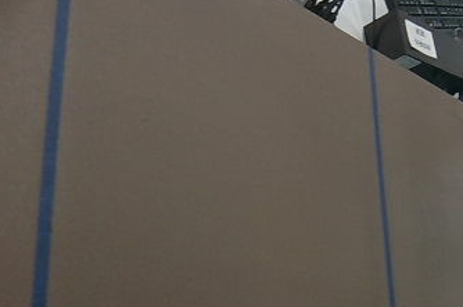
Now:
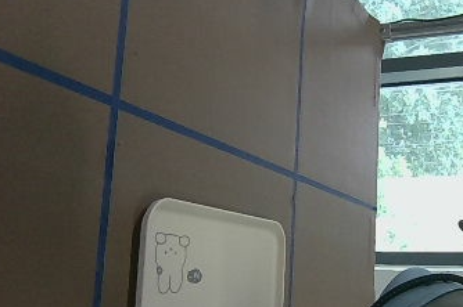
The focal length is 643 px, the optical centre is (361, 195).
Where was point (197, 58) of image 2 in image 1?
[448, 287]
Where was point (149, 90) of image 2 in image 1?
out of view
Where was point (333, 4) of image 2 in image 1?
out of view
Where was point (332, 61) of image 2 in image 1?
out of view
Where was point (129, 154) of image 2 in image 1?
out of view
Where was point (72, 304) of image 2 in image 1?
out of view
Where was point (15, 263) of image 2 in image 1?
out of view
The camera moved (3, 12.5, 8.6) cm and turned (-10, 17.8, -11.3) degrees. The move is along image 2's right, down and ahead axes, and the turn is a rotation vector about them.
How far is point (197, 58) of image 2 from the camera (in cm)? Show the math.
Same point in image 1: (448, 287)
Lens distortion: small
Corrected for the turn = (448, 287) rotated by (10, -17.8, 11.3) degrees = (239, 170)
Disparity in y = 170 - 58 = 112 px
Pixels from centre = 170 - 195 = -25 px
Depth = (focal length · move down - pixels from centre · move ahead) / disparity = (643 · 12.5 - (-25) · 8.6) / 112 = (8037.5 - (-215)) / 112 = 8252.5 / 112 = 73.7 cm
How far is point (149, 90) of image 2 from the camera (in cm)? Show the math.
Same point in image 1: out of view, so can't triangulate
Depth ≈ 65.9 cm
